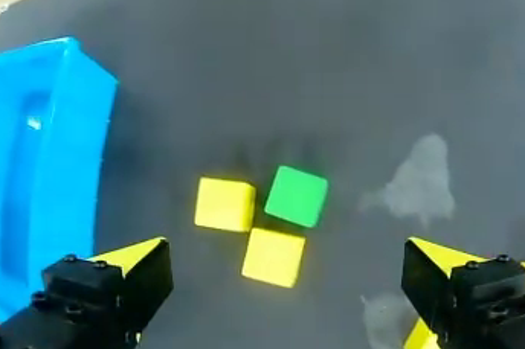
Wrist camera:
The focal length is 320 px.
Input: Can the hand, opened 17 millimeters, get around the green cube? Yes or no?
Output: no
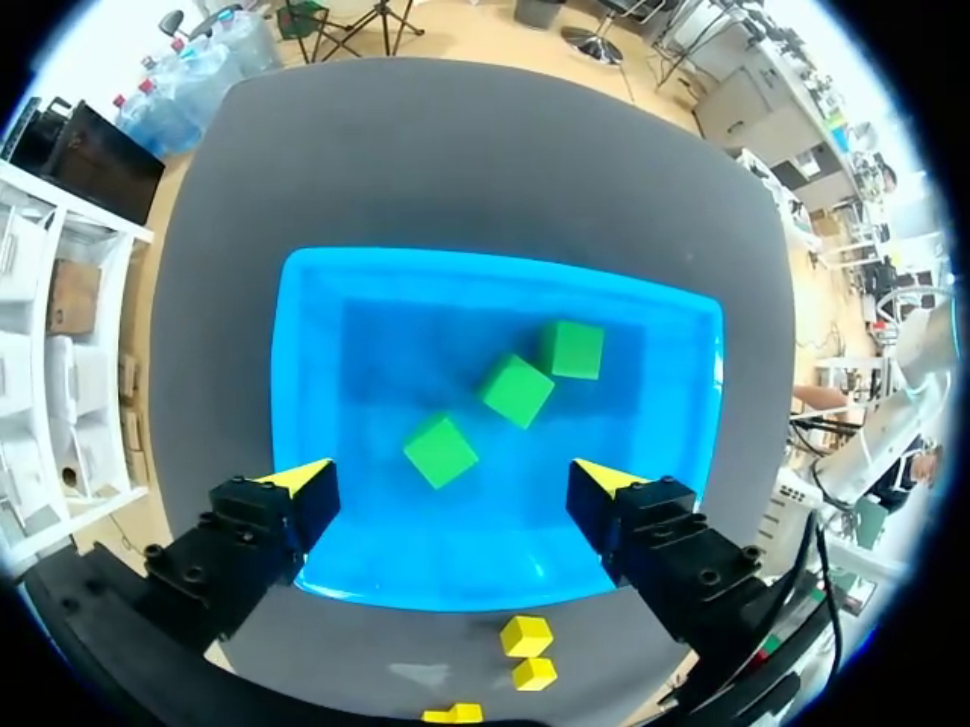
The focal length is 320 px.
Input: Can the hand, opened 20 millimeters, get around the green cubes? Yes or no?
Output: no
